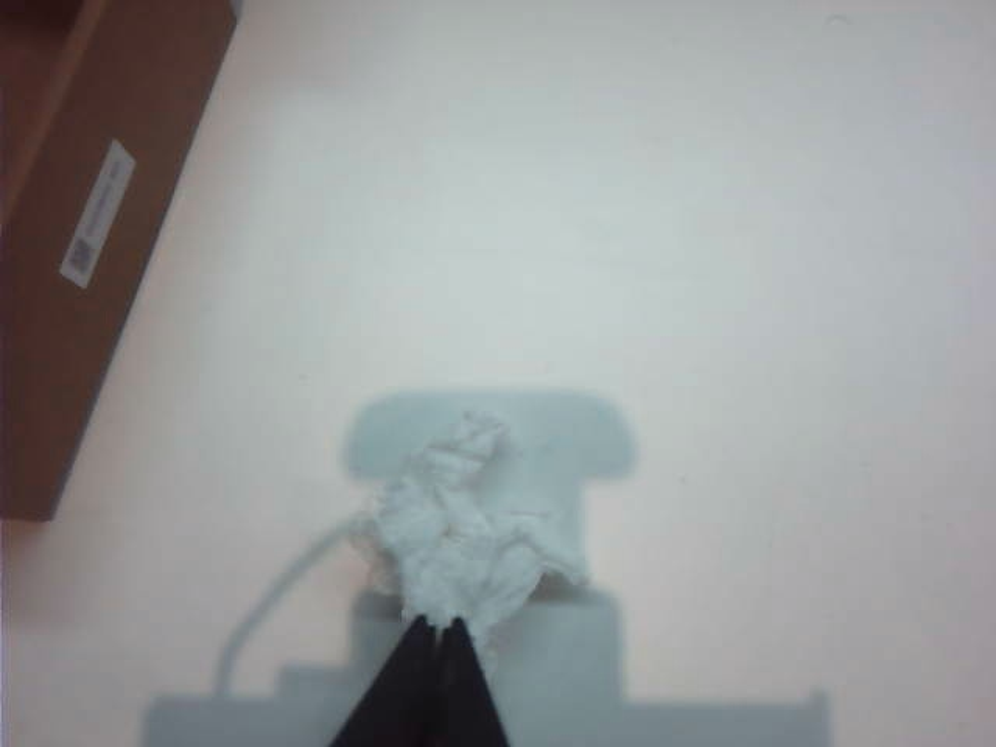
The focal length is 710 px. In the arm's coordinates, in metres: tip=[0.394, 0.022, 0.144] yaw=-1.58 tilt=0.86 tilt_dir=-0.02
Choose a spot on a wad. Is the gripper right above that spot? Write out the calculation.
Wad: pixel (458, 537)
Spot straight below the gripper: (472, 621)
Gap right in the image: about -0.005 m
Gap up in the image: about 0.021 m
Image right, in the arm's axes = (cos(yaw), sin(yaw)) = (cos(-1.58), sin(-1.58)) = (-0.009, -1.000)
Image up, in the arm's axes = (-sin(yaw), cos(yaw)) = (1.000, -0.009)
Move = gap right * image right + gap up * image up = -0.005 * (-0.009, -1.000) + 0.021 * (1.000, -0.009) = (0.021, 0.005) m
Target = tip + move = (0.394, 0.022) + (0.021, 0.005) = (0.415, 0.027) m
Length of the move = sqrt(0.021^2 + 0.005^2) = 0.022 m
Lined up (within 0.02 m)? 0.022 >= 0.02, so no
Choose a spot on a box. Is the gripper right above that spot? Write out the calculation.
Box: pixel (86, 232)
Spot straight below the gripper: (472, 621)
Gap right in the image: about -0.110 m
Gap up in the image: about 0.101 m
Image right, in the arm's axes = (cos(yaw), sin(yaw)) = (cos(-1.58), sin(-1.58)) = (-0.009, -1.000)
Image up, in the arm's axes = (-sin(yaw), cos(yaw)) = (1.000, -0.009)
Move = gap right * image right + gap up * image up = -0.110 * (-0.009, -1.000) + 0.101 * (1.000, -0.009) = (0.102, 0.109) m
Target = tip + move = (0.394, 0.022) + (0.102, 0.109) = (0.496, 0.131) m
Length of the move = sqrt(0.102^2 + 0.109^2) = 0.149 m
Lined up (within 0.02 m)? 0.149 >= 0.02, so no
